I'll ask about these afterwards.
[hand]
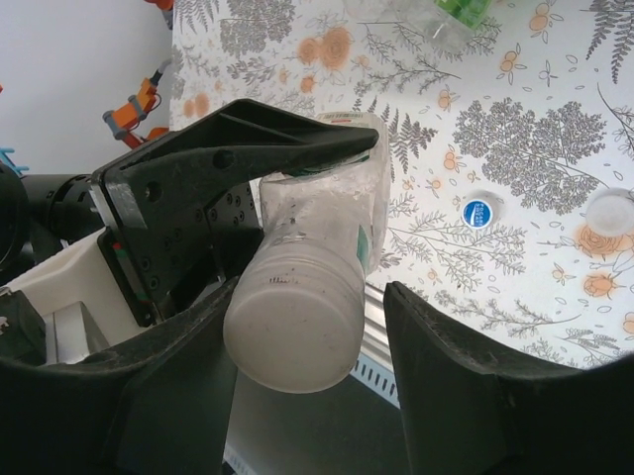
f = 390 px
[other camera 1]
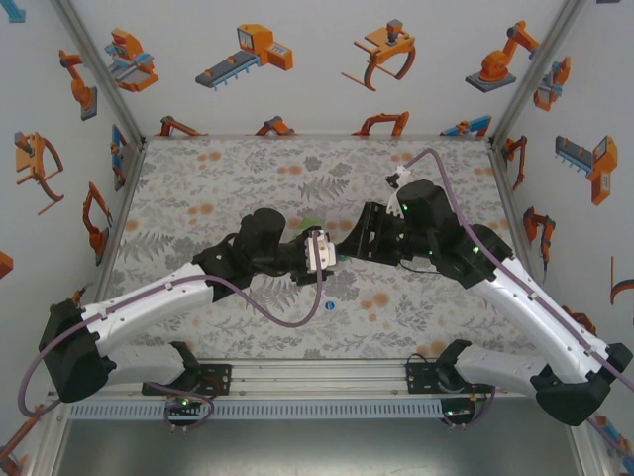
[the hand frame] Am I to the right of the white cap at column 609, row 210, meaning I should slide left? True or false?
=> False.
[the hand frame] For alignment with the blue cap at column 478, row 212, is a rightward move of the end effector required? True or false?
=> True.
